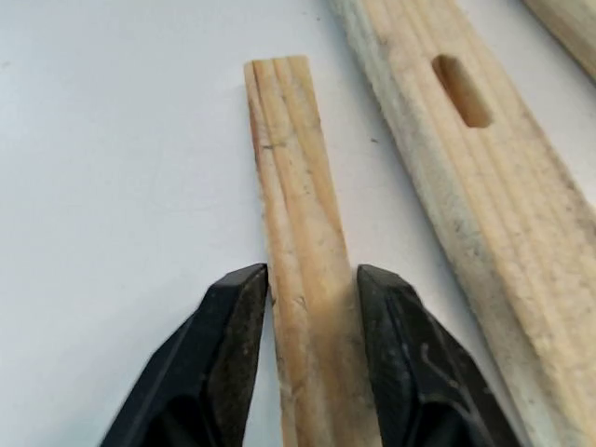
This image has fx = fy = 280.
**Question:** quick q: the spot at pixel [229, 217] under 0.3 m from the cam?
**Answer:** yes

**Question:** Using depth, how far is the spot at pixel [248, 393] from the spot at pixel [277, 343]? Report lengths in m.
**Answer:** 0.017 m

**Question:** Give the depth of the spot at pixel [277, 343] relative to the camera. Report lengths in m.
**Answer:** 0.085 m

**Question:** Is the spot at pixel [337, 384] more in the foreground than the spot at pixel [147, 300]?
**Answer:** yes

